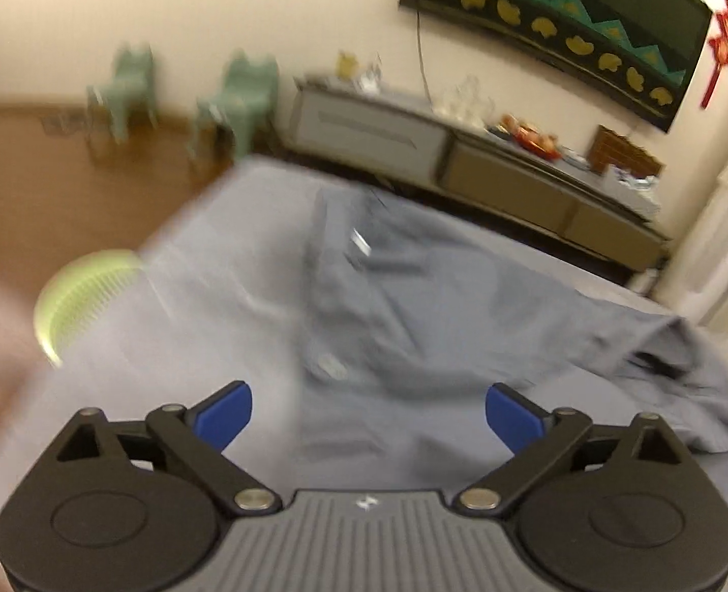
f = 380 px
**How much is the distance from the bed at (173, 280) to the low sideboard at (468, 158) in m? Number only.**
1.33

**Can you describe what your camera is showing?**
My gripper is over a crumpled grey cloth on a pale, bed-like surface, with a low cabinet, a dark panel on the wall, green chairs and a brown floor behind it.

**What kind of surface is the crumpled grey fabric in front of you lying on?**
A bed-like surface with a pale cover

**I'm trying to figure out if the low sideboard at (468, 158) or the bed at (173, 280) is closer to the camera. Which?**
bed

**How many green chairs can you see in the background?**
There are two green chairs.

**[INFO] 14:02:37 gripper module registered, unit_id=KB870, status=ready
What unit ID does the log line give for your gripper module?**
KB870

